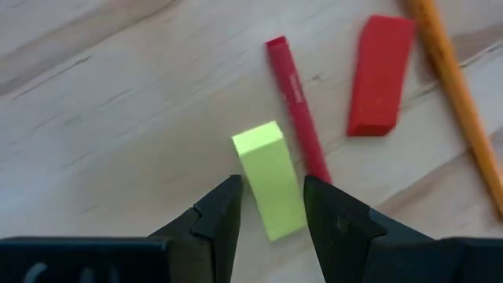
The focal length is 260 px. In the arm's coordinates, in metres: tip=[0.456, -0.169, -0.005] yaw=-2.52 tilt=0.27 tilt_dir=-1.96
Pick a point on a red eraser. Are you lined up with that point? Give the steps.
Red eraser: at (379, 75)
Going straight down, the gripper lands at: (276, 188)
Error right in the image ≈ 0.044 m
Error up in the image ≈ 0.047 m
Image right, in the arm's axes = (cos(yaw), sin(yaw)) = (cos(-2.52), sin(-2.52)) = (-0.813, -0.582)
Image up, in the arm's axes = (-sin(yaw), cos(yaw)) = (0.582, -0.813)
Move = error right × image right + error up × image up = 0.044 × (-0.813, -0.582) + 0.047 × (0.582, -0.813) = (-0.008, -0.064) m
Target = tip + move = (0.456, -0.169) + (-0.008, -0.064) = (0.448, -0.233) m
Distance to move = √((-0.008)² + (-0.064)²) = 0.064 m
Lined up (within 0.02 m)? 0.064 ≥ 0.02, so no
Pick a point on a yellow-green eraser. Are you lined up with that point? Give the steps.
Yellow-green eraser: at (267, 174)
Going straight down, the gripper lands at: (276, 188)
Error right in the image ≈ -0.005 m
Error up in the image ≈ 0.007 m
Image right, in the arm's axes = (cos(yaw), sin(yaw)) = (cos(-2.52), sin(-2.52)) = (-0.813, -0.582)
Image up, in the arm's axes = (-sin(yaw), cos(yaw)) = (0.582, -0.813)
Move = error right × image right + error up × image up = -0.005 × (-0.813, -0.582) + 0.007 × (0.582, -0.813) = (0.008, -0.003) m
Target = tip + move = (0.456, -0.169) + (0.008, -0.003) = (0.464, -0.172) m
Distance to move = √(0.008² + (-0.003)²) = 0.009 m
Lined up (within 0.02 m)? 0.009 < 0.02, so yes
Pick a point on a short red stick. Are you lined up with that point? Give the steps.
Short red stick: at (298, 118)
Going straight down, the gripper lands at: (276, 188)
Error right in the image ≈ 0.009 m
Error up in the image ≈ 0.030 m
Image right, in the arm's axes = (cos(yaw), sin(yaw)) = (cos(-2.52), sin(-2.52)) = (-0.813, -0.582)
Image up, in the arm's axes = (-sin(yaw), cos(yaw)) = (0.582, -0.813)
Move = error right × image right + error up × image up = 0.009 × (-0.813, -0.582) + 0.030 × (0.582, -0.813) = (0.010, -0.030) m
Target = tip + move = (0.456, -0.169) + (0.010, -0.030) = (0.466, -0.199) m
Distance to move = √(0.010² + (-0.030)²) = 0.032 m
Lined up (within 0.02 m)? 0.032 ≥ 0.02, so no
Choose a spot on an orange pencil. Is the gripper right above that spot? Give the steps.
Orange pencil: at (460, 94)
Going straight down, the gripper lands at: (276, 188)
Error right in the image ≈ 0.088 m
Error up in the image ≈ 0.039 m
Image right, in the arm's axes = (cos(yaw), sin(yaw)) = (cos(-2.52), sin(-2.52)) = (-0.813, -0.582)
Image up, in the arm's axes = (-sin(yaw), cos(yaw)) = (0.582, -0.813)
Move = error right × image right + error up × image up = 0.088 × (-0.813, -0.582) + 0.039 × (0.582, -0.813) = (-0.049, -0.083) m
Target = tip + move = (0.456, -0.169) + (-0.049, -0.083) = (0.407, -0.252) m
Distance to move = √((-0.049)² + (-0.083)²) = 0.096 m
Lined up (within 0.02 m)? 0.096 ≥ 0.02, so no
